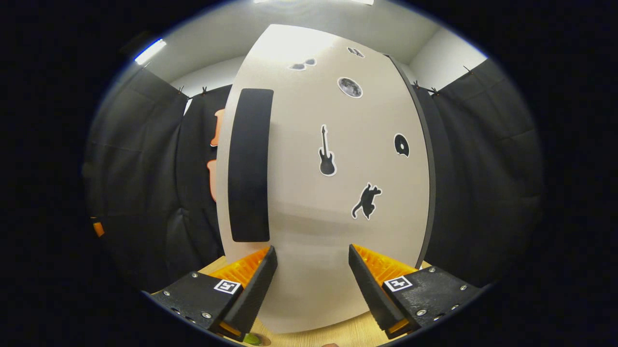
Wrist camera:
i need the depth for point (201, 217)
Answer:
832 mm
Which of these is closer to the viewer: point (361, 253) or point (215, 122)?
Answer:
point (361, 253)
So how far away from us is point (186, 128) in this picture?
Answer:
807 mm
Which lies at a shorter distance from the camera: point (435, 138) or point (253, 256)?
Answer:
point (253, 256)
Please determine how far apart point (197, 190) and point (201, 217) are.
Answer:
213 mm
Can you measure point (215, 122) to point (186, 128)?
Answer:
274 mm
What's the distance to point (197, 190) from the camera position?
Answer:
826 mm
